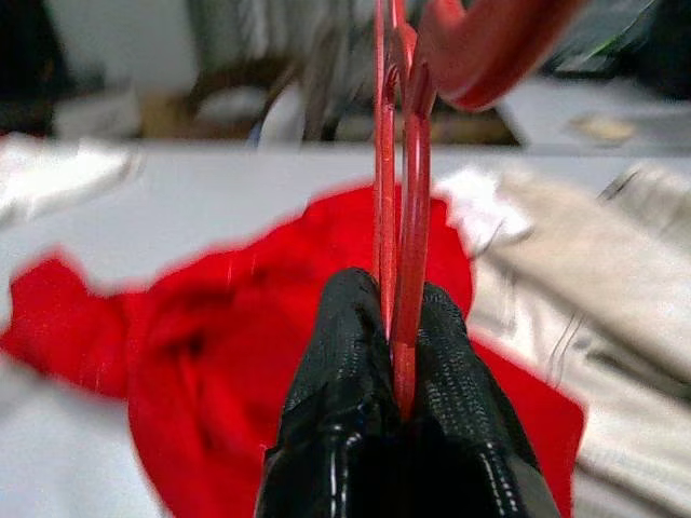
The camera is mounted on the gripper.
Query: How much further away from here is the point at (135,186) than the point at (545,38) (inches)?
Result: by 23.5 inches
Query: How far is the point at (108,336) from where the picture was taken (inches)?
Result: Roughly 10.8 inches from the viewpoint.
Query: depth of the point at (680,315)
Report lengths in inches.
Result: About 10.4 inches.
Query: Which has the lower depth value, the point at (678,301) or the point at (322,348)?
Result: That would be the point at (322,348).
